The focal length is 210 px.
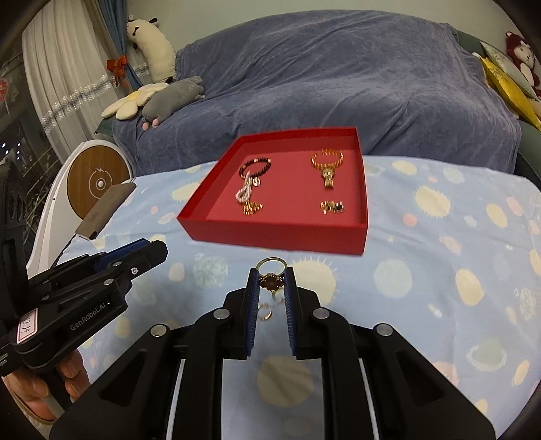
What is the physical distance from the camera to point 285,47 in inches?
33.24

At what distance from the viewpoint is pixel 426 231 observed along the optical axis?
0.689 ft

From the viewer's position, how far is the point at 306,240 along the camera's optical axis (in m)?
0.221

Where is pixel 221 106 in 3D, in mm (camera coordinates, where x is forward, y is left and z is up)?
(851, 230, 527)

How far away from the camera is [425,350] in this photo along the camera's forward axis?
0.412ft

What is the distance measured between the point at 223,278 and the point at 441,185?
36.1 cm

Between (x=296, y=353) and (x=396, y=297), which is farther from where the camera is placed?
(x=396, y=297)

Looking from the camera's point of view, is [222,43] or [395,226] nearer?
[395,226]

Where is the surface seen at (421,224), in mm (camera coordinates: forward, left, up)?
(219, -195, -6)

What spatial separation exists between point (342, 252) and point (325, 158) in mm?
203

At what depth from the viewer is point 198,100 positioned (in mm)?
1114

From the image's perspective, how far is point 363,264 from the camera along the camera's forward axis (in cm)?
21.1

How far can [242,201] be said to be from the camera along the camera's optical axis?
0.321m

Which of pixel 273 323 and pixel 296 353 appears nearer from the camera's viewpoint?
pixel 296 353

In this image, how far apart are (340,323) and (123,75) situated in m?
1.939

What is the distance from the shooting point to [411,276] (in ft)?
0.600

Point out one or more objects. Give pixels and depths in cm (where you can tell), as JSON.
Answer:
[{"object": "dark red flower", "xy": [271, 276]}, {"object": "red tray", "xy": [277, 239], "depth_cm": 23.3}]

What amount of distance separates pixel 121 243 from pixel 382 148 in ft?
2.744
